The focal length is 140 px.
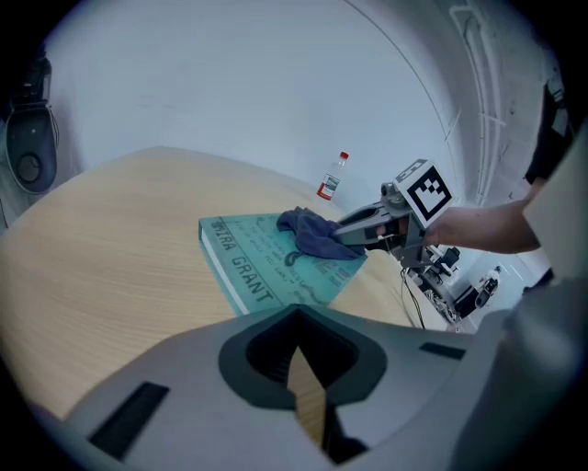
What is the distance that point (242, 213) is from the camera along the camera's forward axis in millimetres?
283

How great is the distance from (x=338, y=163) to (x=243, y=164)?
553 mm

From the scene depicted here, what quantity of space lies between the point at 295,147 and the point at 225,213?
30.37 inches

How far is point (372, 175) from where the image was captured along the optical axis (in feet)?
3.526

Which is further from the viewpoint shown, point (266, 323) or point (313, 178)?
point (313, 178)

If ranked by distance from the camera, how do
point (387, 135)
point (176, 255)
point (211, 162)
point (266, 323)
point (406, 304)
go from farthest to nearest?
point (387, 135) → point (211, 162) → point (406, 304) → point (176, 255) → point (266, 323)

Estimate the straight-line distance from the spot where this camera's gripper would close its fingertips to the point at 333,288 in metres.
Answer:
0.056

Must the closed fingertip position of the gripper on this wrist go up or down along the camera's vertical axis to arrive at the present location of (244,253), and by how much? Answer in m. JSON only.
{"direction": "up", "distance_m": 0.033}

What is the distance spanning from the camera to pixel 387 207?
196mm

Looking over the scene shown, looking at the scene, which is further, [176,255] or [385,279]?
[385,279]

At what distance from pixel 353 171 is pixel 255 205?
3.246 ft

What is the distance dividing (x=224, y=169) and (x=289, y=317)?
613mm

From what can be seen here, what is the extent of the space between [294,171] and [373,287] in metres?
0.863

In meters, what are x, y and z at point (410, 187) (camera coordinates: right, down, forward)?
(0.150, -0.061, 0.141)

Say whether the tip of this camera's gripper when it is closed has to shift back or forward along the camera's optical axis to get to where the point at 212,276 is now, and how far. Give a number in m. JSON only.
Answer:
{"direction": "forward", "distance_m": 0.034}

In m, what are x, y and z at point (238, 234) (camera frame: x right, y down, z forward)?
(-0.069, -0.001, 0.167)

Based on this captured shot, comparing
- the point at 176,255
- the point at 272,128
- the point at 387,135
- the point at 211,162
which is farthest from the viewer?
the point at 387,135

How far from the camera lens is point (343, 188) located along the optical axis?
1.081 m

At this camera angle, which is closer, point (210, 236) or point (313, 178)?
point (210, 236)

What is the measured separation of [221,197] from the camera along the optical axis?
0.309m

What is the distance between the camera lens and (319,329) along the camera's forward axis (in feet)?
0.242

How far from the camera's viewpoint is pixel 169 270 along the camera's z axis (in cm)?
12.2

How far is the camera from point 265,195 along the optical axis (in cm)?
42.8

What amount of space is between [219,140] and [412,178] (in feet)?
3.009

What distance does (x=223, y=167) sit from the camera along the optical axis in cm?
53.3

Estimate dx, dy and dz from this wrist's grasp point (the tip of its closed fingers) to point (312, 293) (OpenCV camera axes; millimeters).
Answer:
(13, 8, 26)

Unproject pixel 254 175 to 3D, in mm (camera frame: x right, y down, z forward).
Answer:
(-177, -279, 602)
